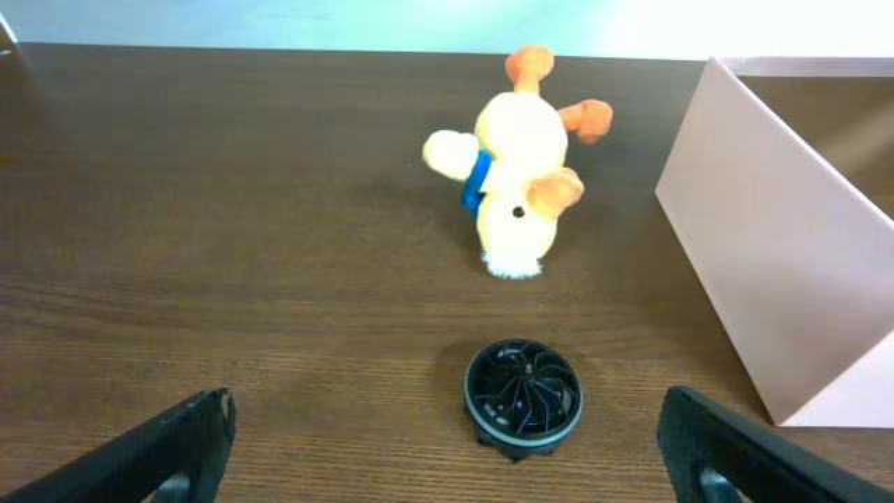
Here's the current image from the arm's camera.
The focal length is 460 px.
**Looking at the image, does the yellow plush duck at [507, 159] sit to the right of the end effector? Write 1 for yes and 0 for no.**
1

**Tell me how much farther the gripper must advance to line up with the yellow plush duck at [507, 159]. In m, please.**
0.199m

